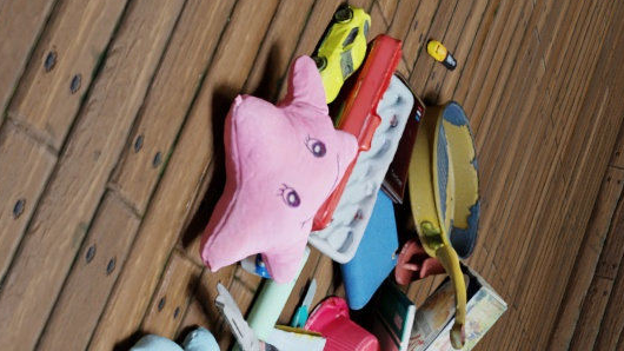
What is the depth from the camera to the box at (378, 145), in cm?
105.3
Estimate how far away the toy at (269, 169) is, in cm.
87.9
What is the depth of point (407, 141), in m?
1.169
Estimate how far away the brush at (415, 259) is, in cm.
138.4
